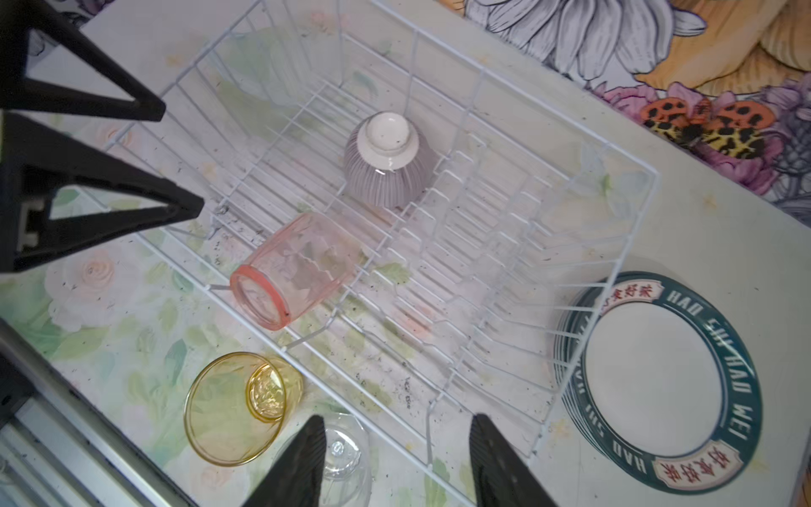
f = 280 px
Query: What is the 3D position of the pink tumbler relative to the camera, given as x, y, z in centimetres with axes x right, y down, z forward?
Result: (-8.3, -0.6, 25.5)
